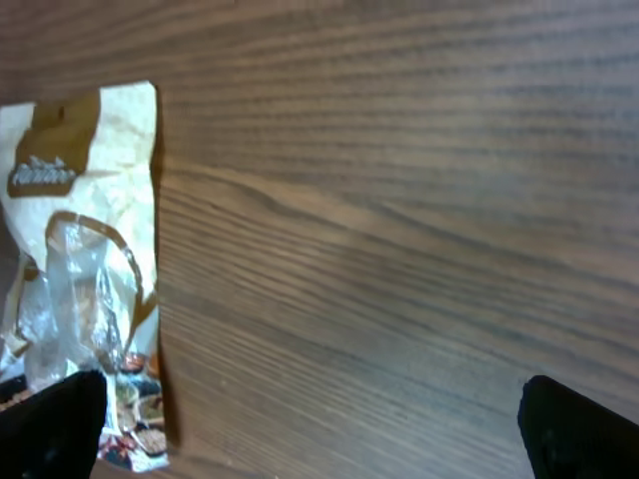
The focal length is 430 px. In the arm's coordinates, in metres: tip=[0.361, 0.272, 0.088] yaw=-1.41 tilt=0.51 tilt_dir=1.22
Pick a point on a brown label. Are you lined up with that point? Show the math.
Brown label: at (51, 152)
Going straight down, the gripper lands at: (418, 283)
Error right in the image ≈ -0.220 m
Error up in the image ≈ 0.054 m
Image right, in the arm's axes = (cos(yaw), sin(yaw)) = (cos(-1.41), sin(-1.41)) = (0.160, -0.987)
Image up, in the arm's axes = (-sin(yaw), cos(yaw)) = (0.987, 0.160)
Move = error right × image right + error up × image up = -0.220 × (0.160, -0.987) + 0.054 × (0.987, 0.160) = (0.018, 0.226) m
New position = tip + move = (0.361, 0.272) + (0.018, 0.226) = (0.379, 0.498) m
Length of the move = √(0.018² + 0.226²) = 0.227 m
Lined up (within 0.02 m)? 0.227 ≥ 0.02, so no
